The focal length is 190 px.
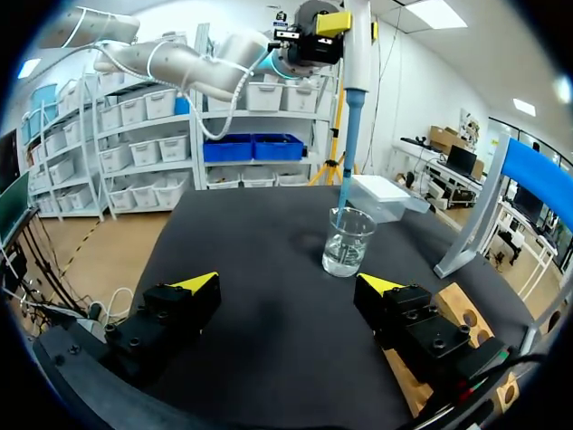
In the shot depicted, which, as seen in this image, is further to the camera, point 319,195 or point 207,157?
point 207,157

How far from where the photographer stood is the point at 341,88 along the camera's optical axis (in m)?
1.294

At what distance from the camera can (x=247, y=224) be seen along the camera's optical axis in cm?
35.8

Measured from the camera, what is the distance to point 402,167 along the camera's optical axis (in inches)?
91.67

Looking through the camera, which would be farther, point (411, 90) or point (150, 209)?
point (411, 90)

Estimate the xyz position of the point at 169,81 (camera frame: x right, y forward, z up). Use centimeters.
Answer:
(-25.8, 28.3, 28.8)

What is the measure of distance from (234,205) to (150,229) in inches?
61.60

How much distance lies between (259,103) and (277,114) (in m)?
0.184

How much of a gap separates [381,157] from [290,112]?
5.331 ft

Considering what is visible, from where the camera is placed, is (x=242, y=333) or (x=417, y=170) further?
(x=417, y=170)

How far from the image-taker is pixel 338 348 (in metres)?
0.163

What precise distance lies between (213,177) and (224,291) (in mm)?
1725

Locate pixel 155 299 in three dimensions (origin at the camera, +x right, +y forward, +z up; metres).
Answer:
(-0.054, 0.059, -0.035)

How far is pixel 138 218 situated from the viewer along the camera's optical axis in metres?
1.578

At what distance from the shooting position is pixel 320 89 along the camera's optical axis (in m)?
1.629

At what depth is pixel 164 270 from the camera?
0.775ft

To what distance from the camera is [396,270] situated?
264 mm

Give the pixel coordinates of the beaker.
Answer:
(347, 243)
